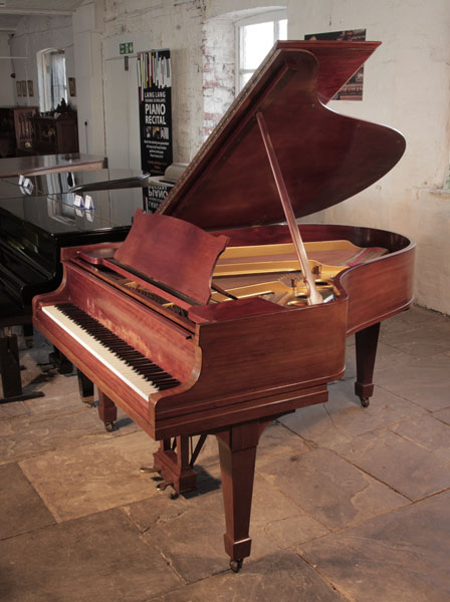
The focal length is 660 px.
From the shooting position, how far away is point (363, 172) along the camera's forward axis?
340 cm

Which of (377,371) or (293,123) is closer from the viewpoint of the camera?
(293,123)

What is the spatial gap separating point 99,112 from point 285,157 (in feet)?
24.0

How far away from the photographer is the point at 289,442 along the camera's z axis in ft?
10.6

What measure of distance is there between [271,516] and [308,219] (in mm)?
3894

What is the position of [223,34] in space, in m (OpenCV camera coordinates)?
(-0.02, -2.94, 7.31)

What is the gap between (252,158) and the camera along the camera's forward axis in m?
2.88

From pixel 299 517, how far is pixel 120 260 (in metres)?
1.27

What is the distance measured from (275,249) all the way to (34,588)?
199cm

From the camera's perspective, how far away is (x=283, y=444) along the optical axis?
3199mm

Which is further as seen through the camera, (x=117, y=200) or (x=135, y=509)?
(x=117, y=200)

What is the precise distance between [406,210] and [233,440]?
12.0 ft

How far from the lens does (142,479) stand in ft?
9.48

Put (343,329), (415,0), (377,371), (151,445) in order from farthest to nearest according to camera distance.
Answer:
(415,0) > (377,371) > (151,445) > (343,329)

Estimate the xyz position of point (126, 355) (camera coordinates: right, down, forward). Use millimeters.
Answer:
(-349, 193, 2336)

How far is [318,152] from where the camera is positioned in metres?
3.06

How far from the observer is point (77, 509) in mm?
2668

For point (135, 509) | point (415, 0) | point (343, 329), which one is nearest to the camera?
point (343, 329)

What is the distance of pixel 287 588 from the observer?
221cm

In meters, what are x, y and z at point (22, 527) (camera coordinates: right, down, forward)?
(-0.78, 0.87, 2.55)

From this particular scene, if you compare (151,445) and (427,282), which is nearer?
(151,445)

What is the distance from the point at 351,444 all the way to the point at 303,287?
87 centimetres

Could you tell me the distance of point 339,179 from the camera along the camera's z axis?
3438 millimetres
